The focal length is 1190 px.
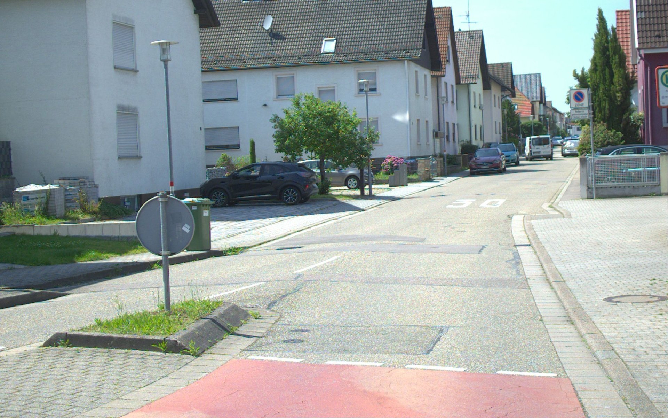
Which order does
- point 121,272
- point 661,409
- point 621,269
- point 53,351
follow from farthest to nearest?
point 121,272 > point 621,269 > point 53,351 > point 661,409

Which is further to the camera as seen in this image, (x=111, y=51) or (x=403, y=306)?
(x=111, y=51)

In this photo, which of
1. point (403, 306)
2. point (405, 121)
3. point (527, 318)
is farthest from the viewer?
point (405, 121)

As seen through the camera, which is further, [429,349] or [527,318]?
[527,318]

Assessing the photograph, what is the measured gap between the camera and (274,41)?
70.6 meters

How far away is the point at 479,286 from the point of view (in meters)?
16.1

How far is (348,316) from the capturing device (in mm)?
13279

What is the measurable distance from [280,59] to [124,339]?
195ft

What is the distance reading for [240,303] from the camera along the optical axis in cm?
1428

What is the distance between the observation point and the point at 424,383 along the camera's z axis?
9.27 metres

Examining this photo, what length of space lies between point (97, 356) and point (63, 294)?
692 cm

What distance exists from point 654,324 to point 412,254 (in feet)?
30.4

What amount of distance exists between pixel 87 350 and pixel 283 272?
319 inches

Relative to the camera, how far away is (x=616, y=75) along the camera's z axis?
46.9 meters

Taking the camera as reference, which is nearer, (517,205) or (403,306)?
(403,306)

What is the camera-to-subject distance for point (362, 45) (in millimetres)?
68798

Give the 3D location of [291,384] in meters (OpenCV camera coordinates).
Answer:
(-0.31, 1.37, 9.19)

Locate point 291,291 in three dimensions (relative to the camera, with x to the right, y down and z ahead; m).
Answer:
(-0.51, 1.10, 15.25)

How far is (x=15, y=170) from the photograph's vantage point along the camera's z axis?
35915 millimetres

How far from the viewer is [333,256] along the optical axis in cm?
2158

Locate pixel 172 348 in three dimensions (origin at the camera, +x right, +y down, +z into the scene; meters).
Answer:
(-1.38, 1.23, 10.34)

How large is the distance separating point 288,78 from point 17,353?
193ft

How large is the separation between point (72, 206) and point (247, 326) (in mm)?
22281
